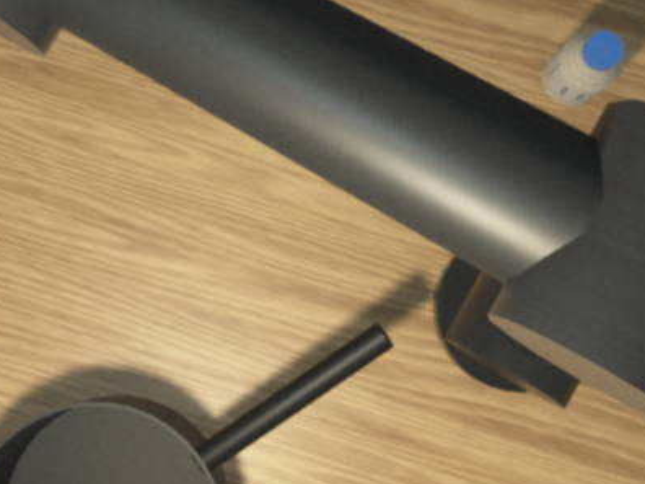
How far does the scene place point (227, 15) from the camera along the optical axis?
496 mm

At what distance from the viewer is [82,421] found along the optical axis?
0.928 meters

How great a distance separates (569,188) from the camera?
1.521ft

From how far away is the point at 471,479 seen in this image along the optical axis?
0.938m

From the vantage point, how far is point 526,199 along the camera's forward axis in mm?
465

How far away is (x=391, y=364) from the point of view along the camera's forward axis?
3.094ft

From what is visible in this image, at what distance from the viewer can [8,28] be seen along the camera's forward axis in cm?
53.9

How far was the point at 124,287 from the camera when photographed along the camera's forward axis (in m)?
0.941
